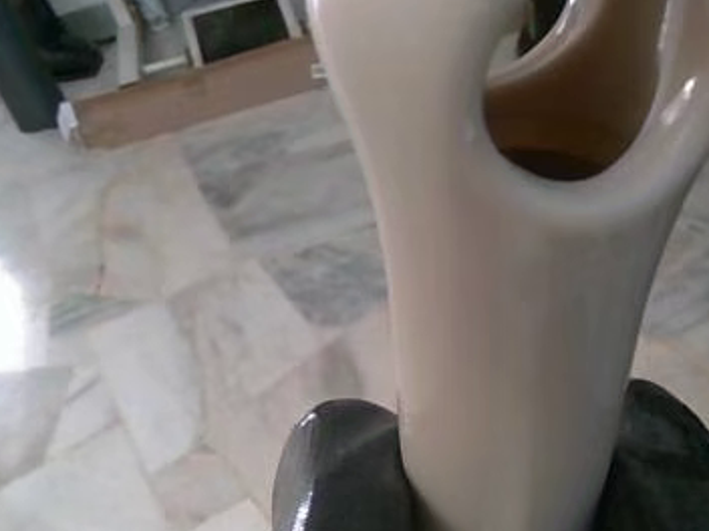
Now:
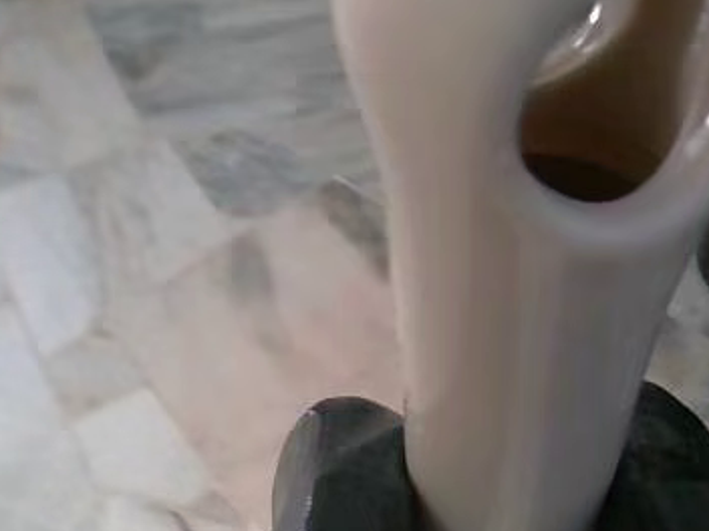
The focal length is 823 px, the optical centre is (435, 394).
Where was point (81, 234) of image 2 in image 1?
[182, 355]
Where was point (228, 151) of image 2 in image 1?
[315, 265]
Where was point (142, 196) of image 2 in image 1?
[236, 314]
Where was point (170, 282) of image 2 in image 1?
[265, 394]
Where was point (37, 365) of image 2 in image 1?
[145, 483]
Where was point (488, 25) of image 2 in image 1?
moved
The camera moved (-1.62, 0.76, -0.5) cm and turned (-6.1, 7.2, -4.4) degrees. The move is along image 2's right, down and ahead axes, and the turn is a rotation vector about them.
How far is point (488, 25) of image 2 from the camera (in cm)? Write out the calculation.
In image 1: it moved, so can't triangulate
Depth: about 6.8 cm
